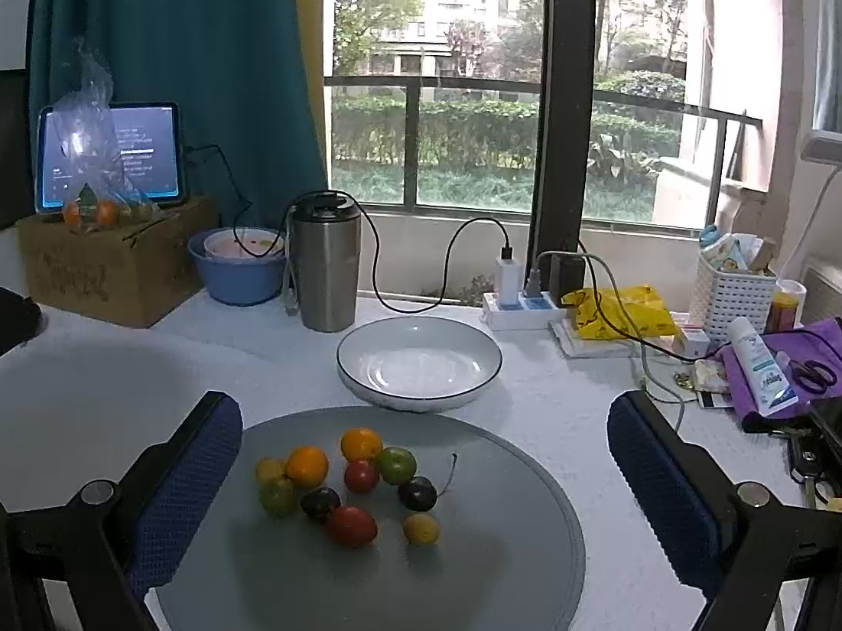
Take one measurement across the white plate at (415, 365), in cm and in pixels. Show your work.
Physical size ≈ 17.5 cm
Edge pixels: (338, 364), (501, 364)
Size in the image = 501 - 338 = 163 px
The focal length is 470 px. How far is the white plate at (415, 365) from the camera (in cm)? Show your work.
Distance = focal length · physical size / size in the image = 470 · 17.5 / 163 = 50.5 cm
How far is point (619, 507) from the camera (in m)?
0.313
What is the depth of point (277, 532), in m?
0.286
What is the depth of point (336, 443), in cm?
39.0
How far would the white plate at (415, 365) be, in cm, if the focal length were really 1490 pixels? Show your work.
Distance = focal length · physical size / size in the image = 1490 · 17.5 / 163 = 160.0 cm
